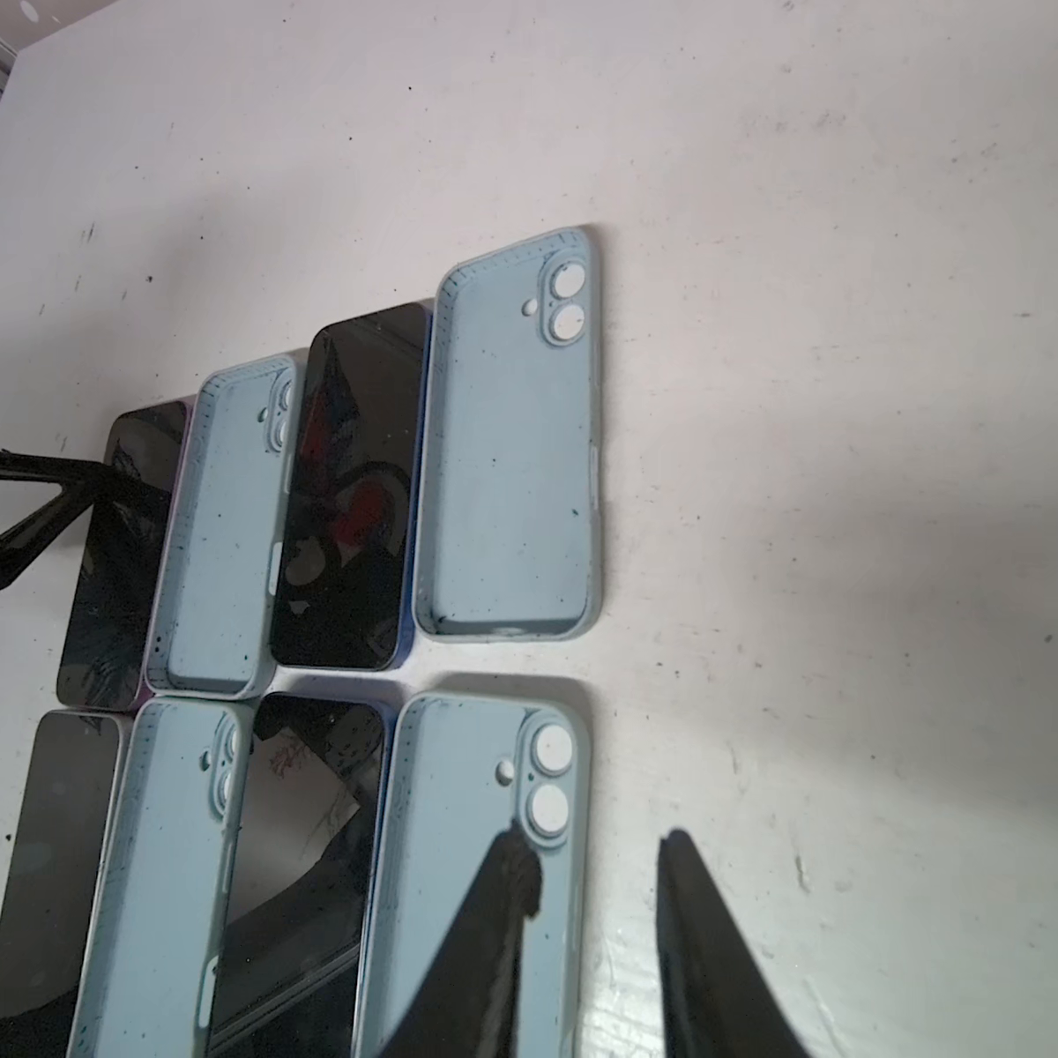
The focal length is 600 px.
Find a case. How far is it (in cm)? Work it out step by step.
Position in the image: (507, 519)
Endpoints: (505, 638), (507, 249)
Size in the image = √((507 - 505)² + (638 - 249)²) = 389 px
Physical size ≈ 15.5 cm
Depth = focal length · physical size / size in the image = 600 · 15.5 / 389 = 23.9 cm
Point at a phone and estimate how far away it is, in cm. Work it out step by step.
Position in the image: (342, 585)
Endpoints: (338, 668), (361, 317)
Size in the image = √((361 - 338)² + (668 - 317)²) = 352 px
Physical size ≈ 14.9 cm
Depth = focal length · physical size / size in the image = 600 · 14.9 / 352 = 25.4 cm
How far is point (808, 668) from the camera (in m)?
0.176
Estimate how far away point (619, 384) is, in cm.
22.3
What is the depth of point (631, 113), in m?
0.250
